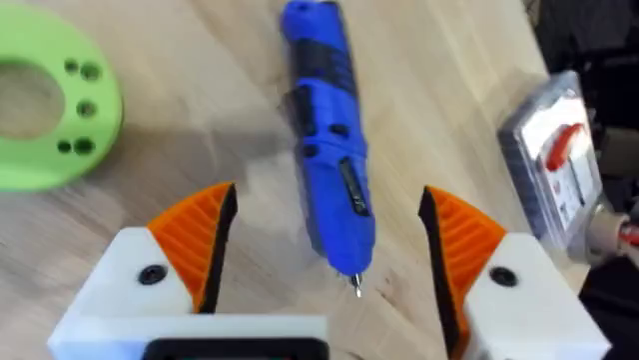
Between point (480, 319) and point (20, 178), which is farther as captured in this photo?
point (20, 178)

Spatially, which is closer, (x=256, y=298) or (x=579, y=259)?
(x=256, y=298)

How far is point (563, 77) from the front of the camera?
45.0cm

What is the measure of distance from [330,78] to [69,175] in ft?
0.539

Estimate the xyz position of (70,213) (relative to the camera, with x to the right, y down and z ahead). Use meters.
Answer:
(-0.145, 0.022, 0.209)

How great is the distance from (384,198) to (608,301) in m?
1.308

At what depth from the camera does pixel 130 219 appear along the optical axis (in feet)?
0.745

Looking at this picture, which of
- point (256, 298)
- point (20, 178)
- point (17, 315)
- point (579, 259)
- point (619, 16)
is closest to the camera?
point (20, 178)

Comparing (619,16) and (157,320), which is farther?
(619,16)

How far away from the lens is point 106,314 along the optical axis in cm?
14.2

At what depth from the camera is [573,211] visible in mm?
492

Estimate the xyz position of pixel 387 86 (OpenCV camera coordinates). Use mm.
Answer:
(58, -80, 330)

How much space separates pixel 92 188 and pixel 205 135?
0.239 feet

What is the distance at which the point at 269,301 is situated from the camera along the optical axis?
0.289 m

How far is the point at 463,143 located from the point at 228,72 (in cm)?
26.9

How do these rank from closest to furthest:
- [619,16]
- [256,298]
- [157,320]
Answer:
[157,320] → [256,298] → [619,16]

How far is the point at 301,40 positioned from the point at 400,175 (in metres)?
0.166

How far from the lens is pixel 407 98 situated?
346 millimetres

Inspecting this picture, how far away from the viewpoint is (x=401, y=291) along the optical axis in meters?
0.373

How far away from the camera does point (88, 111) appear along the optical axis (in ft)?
0.641

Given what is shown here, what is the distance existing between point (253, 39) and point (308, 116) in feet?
0.213

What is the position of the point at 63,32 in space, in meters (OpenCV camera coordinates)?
(-0.128, -0.070, 0.179)

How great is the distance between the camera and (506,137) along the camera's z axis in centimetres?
42.2
